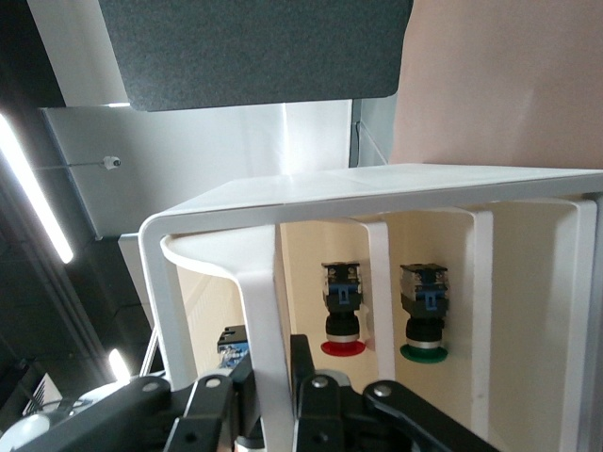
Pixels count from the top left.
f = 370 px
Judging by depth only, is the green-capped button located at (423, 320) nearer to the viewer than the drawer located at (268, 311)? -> No.
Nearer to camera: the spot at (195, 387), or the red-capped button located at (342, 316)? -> spot at (195, 387)
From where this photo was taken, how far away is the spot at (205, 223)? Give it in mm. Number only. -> 204
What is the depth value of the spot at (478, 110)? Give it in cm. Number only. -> 38.8
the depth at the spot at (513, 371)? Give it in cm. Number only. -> 29.7
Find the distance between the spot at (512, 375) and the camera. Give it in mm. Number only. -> 298
